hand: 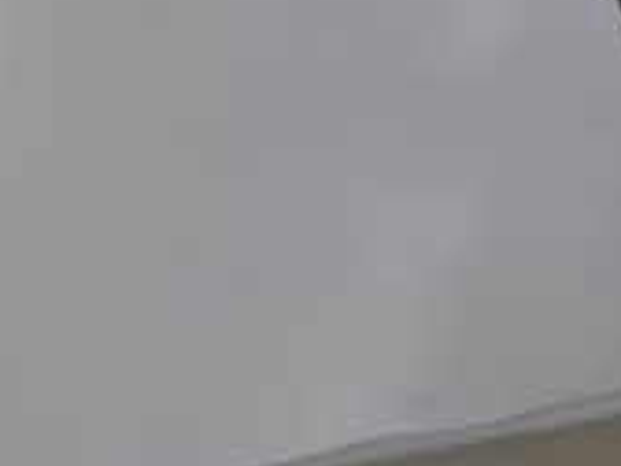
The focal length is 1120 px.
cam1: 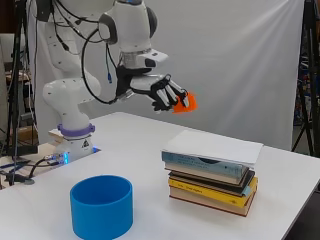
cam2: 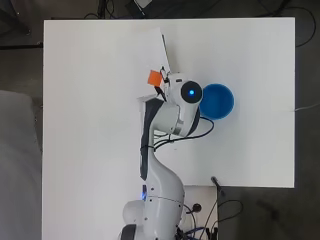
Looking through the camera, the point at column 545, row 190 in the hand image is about 23.4 cm away.
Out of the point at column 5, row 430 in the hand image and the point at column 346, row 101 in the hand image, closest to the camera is the point at column 5, row 430 in the hand image.
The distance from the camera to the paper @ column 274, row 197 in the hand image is 25.7 cm.
